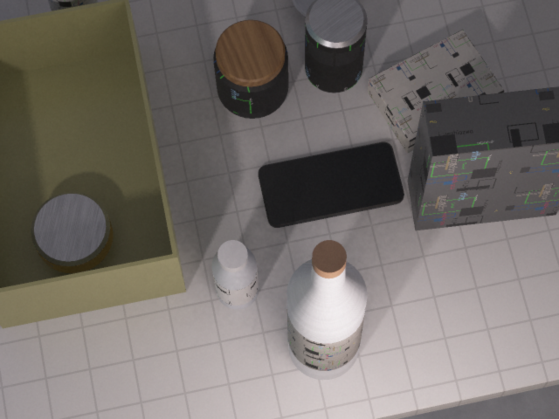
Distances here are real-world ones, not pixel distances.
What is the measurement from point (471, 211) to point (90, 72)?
461 millimetres

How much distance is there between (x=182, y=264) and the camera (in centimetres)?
156.0

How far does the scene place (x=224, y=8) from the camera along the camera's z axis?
166.7 centimetres

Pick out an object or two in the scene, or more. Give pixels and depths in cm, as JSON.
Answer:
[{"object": "box", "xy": [486, 159], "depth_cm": 139.0}]

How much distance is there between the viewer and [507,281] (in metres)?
1.548

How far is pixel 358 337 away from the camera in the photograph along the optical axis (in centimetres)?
142.2

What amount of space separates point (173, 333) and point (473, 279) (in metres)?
0.328

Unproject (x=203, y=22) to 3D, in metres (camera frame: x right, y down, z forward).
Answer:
(-0.088, -0.217, 1.661)

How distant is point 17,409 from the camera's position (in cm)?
150.7

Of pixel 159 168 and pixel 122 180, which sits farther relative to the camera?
pixel 122 180

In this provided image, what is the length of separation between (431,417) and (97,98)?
0.989 metres

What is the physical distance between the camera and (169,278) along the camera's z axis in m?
1.495

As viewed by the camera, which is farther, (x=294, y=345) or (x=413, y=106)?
(x=413, y=106)

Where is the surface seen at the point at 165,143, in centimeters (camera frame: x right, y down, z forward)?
(-12.8, -7.4, 160.9)

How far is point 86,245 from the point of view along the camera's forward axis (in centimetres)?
152.8

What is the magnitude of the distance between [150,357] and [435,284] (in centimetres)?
31.5

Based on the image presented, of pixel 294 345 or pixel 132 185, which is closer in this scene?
pixel 294 345

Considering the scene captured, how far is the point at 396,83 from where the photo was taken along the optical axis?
1.590 metres
